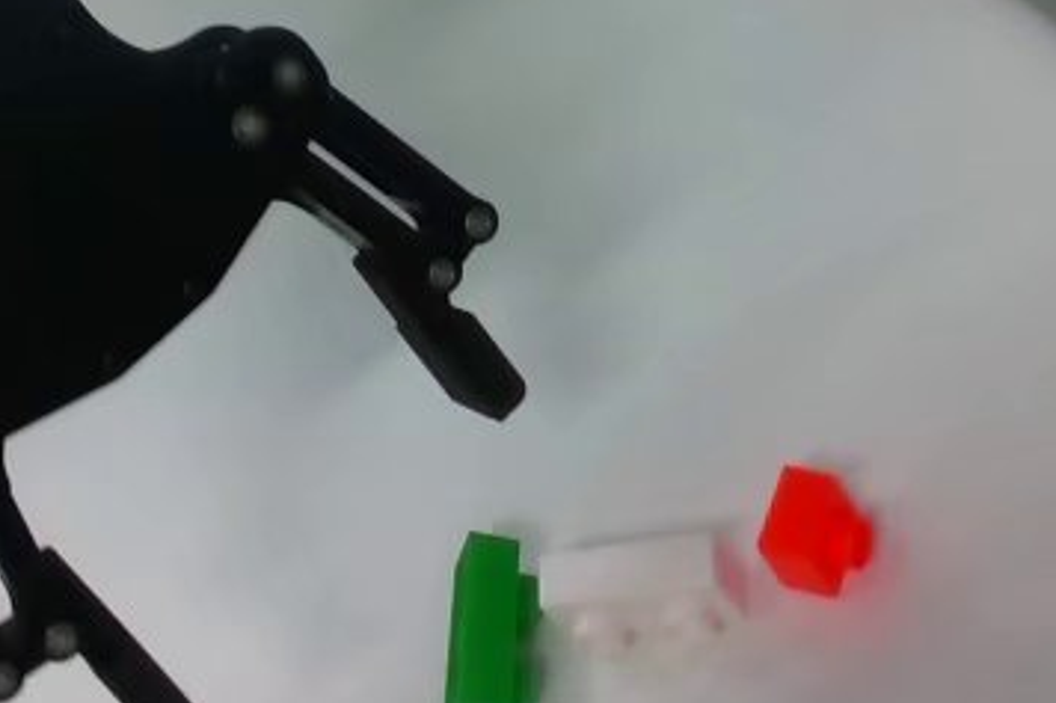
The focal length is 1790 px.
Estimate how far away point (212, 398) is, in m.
0.39
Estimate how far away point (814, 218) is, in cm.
34.3
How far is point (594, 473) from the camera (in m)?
0.33
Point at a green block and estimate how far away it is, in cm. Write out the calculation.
Pixel: (490, 633)
Edge pixels: (449, 634), (529, 639)
Span in the image = √((529 - 449)² + (639 - 634)²) = 80 px
Actual span ≈ 1.4 cm
Distance from the camera = focal length × actual span / span in the image = 1790 × 1.4 / 80 = 31.3 cm
